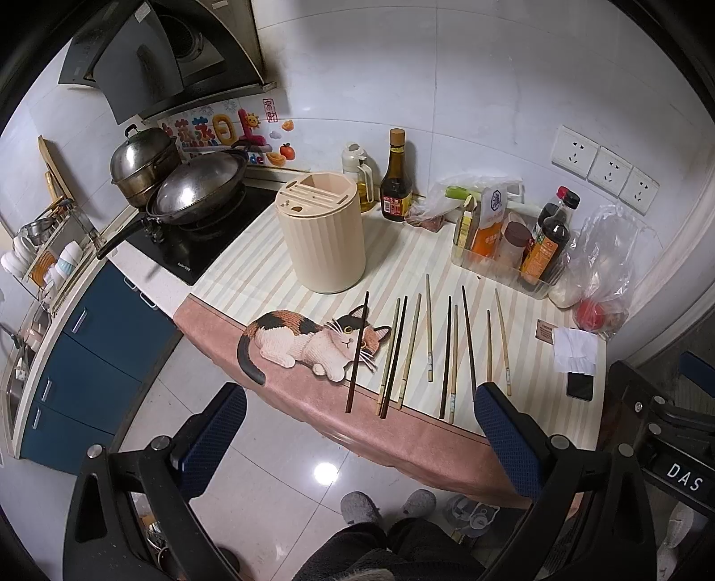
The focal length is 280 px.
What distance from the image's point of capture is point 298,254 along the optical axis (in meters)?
0.47

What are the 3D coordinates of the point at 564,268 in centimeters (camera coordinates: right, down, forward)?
(40.6, -6.4, 44.4)

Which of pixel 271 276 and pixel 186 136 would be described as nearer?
pixel 271 276

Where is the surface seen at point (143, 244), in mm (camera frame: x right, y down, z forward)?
(-763, -194, 698)

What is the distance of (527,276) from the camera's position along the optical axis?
0.50 meters

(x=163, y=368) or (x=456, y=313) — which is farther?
(x=163, y=368)

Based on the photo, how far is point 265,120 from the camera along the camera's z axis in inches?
25.23

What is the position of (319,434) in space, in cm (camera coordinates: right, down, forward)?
(-20.1, 59.3, 109.1)

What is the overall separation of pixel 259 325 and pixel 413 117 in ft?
1.80

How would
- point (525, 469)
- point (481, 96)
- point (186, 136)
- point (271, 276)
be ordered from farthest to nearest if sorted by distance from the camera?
point (186, 136)
point (271, 276)
point (481, 96)
point (525, 469)

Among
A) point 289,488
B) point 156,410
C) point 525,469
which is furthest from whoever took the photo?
point 156,410

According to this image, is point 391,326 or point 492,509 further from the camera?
point 492,509

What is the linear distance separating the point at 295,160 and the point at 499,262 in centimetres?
63.8

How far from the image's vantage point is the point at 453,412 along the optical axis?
0.42 metres

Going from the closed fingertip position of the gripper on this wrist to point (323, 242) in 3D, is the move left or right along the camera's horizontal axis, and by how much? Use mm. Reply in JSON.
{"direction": "left", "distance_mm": 67}

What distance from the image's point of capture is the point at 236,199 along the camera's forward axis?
66.2 centimetres

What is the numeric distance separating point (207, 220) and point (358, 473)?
1.09m

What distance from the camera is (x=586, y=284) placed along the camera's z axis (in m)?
0.43

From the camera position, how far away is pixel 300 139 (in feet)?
2.16

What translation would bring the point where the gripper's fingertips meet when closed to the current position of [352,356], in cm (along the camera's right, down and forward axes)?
(-2.1, 6.6, 35.1)

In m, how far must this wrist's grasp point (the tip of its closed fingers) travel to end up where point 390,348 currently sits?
0.36

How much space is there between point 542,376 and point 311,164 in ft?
2.61

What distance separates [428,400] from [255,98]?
2.869 feet

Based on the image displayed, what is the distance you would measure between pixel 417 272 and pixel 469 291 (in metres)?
0.12

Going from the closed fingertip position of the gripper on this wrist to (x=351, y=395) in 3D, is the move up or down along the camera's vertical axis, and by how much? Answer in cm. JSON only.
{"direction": "down", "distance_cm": 12.6}

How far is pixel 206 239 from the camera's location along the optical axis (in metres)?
0.67

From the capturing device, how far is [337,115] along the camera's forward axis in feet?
1.83
